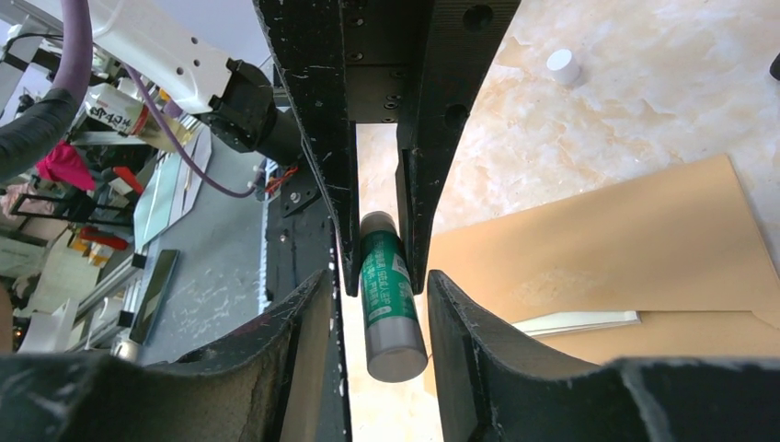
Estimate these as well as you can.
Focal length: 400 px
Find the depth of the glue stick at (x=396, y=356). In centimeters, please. Looks like 12.4 centimeters.
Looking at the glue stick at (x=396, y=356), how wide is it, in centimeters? Probably around 1.8 centimeters.
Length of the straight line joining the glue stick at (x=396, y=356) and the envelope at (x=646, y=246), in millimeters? Somewhere around 199 millimeters.
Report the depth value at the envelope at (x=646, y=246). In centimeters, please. 24.4 centimeters from the camera.
